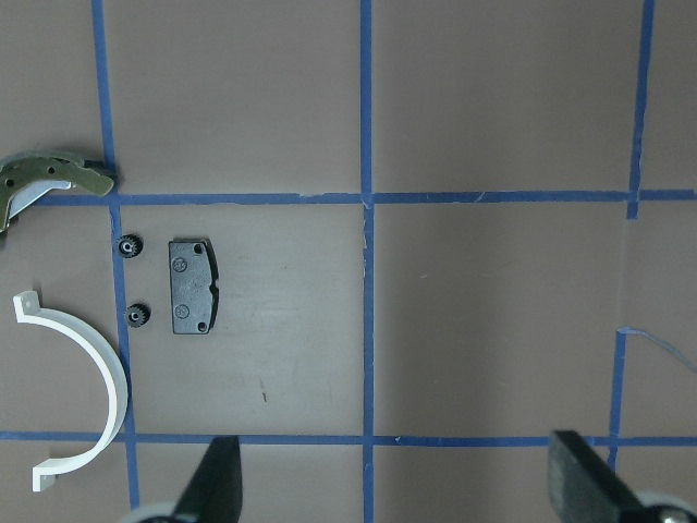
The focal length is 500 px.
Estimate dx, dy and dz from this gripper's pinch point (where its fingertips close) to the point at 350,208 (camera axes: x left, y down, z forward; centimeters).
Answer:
(1.4, -10.9, 31.1)

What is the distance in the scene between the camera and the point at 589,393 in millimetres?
491

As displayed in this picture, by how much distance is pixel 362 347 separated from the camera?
0.492m

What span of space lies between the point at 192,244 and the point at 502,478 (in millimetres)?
383

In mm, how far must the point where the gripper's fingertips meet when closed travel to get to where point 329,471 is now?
386

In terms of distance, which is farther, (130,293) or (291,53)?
(130,293)

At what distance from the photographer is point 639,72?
0.444 meters

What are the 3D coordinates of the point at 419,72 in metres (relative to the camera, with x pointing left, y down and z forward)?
(-0.061, -0.170, 0.451)

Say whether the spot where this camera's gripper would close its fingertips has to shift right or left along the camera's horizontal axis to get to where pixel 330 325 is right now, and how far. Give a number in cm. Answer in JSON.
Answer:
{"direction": "left", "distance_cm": 3.3}

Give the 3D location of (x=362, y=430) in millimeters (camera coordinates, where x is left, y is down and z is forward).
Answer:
(-11, 167, 505)

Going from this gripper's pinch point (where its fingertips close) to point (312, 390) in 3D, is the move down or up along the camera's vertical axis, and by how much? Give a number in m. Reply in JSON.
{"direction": "down", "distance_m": 0.068}

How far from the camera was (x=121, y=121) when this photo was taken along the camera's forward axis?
46.7cm

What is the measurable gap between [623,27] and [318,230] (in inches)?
12.67

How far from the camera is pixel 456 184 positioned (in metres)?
0.465

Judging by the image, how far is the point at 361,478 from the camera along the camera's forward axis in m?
0.513

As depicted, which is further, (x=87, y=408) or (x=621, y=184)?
(x=87, y=408)

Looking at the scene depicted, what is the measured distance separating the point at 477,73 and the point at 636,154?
161 mm

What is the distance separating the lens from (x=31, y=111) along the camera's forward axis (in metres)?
0.468

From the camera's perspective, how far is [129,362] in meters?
0.503

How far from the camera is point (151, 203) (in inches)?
18.80

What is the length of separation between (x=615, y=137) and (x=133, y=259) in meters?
0.462

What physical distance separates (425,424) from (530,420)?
0.104 meters

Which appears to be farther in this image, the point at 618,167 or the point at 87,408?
the point at 87,408

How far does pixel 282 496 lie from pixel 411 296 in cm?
24.6

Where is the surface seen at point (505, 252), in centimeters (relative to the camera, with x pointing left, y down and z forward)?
(-14.4, -1.1, 47.2)
